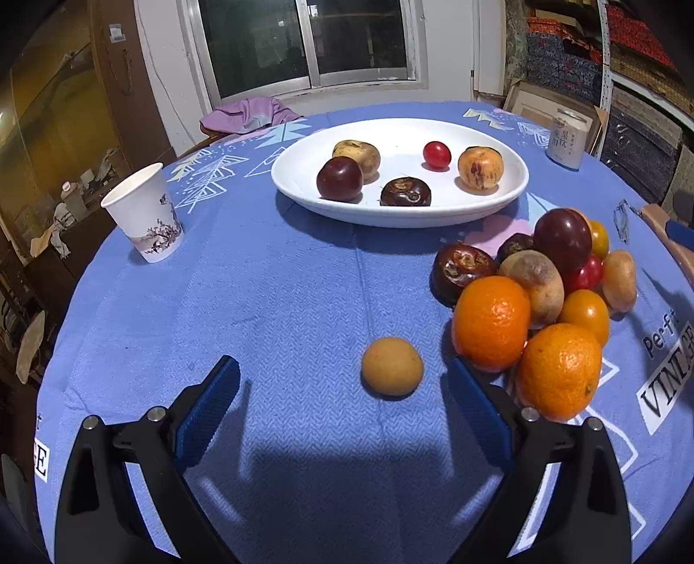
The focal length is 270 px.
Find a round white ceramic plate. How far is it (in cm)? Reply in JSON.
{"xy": [401, 139], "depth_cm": 31.0}
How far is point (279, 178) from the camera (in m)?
0.22
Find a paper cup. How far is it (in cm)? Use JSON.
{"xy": [138, 204], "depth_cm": 17.5}
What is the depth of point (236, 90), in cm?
105.9
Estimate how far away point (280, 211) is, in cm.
24.1
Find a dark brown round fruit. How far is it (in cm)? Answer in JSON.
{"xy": [341, 179], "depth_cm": 19.6}
